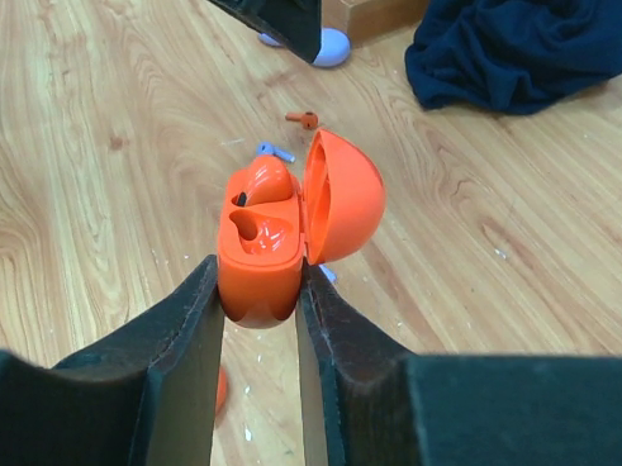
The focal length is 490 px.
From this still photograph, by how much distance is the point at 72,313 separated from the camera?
333 millimetres

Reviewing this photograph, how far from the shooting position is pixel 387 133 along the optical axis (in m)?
0.443

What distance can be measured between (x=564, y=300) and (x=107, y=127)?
0.401m

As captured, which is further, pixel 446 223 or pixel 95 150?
pixel 95 150

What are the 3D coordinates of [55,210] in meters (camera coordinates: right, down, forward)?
(-0.206, -0.018, 0.383)

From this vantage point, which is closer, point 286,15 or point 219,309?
point 219,309

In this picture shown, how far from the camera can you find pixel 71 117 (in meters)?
0.448

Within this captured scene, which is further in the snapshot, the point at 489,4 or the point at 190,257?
the point at 489,4

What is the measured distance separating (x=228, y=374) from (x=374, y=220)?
228 mm

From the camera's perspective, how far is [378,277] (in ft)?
1.170

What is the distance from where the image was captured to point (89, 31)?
532mm

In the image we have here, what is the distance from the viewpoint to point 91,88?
18.64 inches

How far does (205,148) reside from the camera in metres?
0.427

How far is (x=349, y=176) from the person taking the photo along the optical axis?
0.112 metres

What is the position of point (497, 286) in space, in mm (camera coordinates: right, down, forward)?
(130, 37, 354)

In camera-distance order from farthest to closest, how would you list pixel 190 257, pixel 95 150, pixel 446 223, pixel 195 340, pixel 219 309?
pixel 95 150 → pixel 446 223 → pixel 190 257 → pixel 219 309 → pixel 195 340

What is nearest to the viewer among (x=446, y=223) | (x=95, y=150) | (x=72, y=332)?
(x=72, y=332)

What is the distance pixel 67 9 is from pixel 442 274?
52.6cm

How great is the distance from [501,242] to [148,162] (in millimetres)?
292

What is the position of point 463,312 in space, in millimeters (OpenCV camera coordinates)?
(102, 53, 343)

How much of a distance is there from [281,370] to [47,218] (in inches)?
8.81

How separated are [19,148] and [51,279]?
5.97 inches

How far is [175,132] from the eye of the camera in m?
0.438
